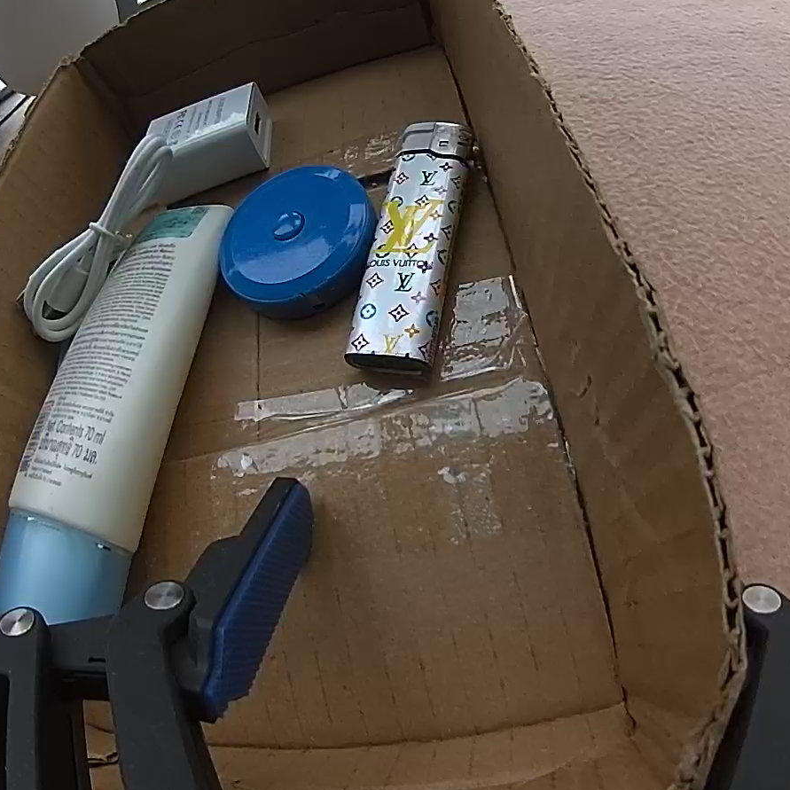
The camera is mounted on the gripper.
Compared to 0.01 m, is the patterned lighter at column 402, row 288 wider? Yep.
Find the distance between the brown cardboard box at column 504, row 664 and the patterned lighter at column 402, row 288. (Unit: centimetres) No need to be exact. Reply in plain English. A string stretched from the brown cardboard box at column 504, row 664 to the patterned lighter at column 402, row 288 would measure 10 cm.
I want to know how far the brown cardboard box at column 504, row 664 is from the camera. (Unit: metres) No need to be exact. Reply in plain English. The distance between the lens and the brown cardboard box at column 504, row 664 is 0.11 m.
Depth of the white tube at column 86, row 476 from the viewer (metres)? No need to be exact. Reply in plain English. In camera coordinates, the white tube at column 86, row 476 has a depth of 0.12 m.
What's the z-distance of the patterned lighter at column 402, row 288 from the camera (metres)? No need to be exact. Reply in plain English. From the lens, the patterned lighter at column 402, row 288 is about 0.15 m away.
